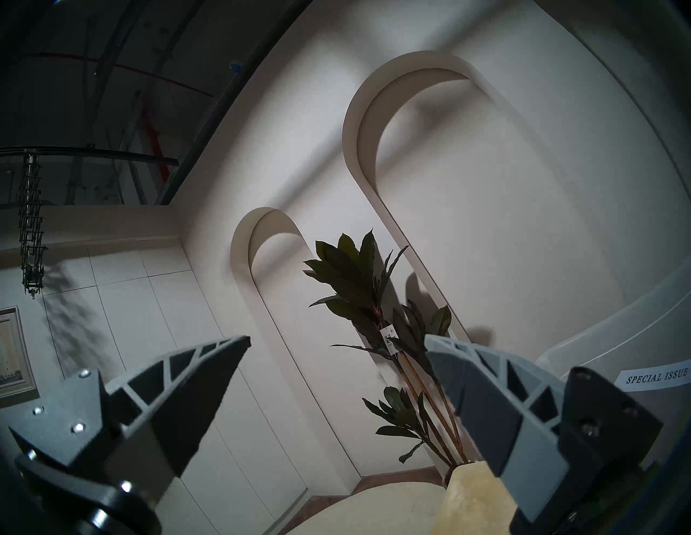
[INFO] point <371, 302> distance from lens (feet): 4
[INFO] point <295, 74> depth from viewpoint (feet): 5
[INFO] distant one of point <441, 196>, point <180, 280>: point <180, 280>
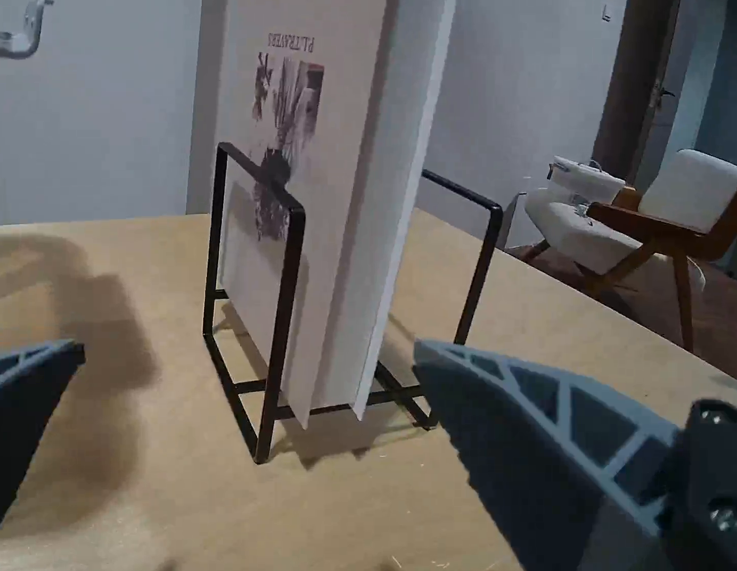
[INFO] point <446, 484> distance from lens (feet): 1
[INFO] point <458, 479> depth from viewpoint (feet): 1
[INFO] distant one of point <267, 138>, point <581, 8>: point <581, 8>
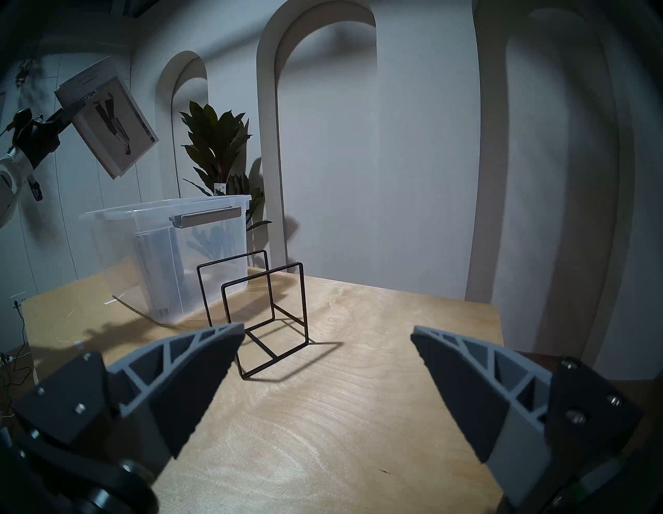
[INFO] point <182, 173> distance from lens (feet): 8
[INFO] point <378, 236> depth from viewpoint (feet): 5
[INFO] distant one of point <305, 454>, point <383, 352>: point <383, 352>
